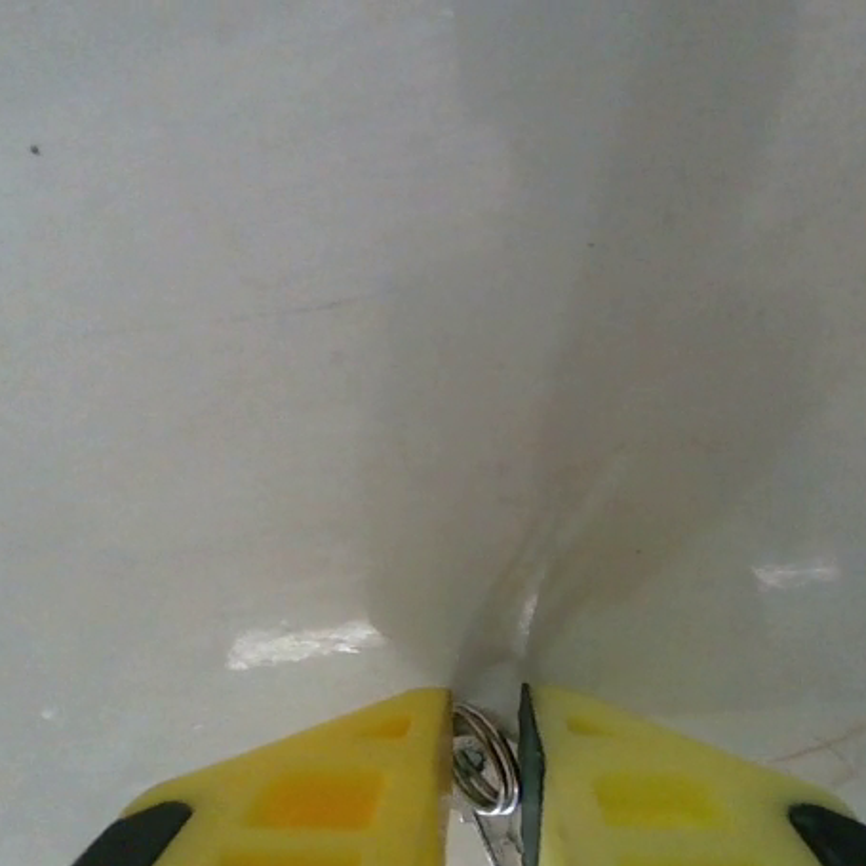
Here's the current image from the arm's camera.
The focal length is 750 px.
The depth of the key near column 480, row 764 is 100 millimeters.
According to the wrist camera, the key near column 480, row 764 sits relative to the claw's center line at 10 millimeters down.
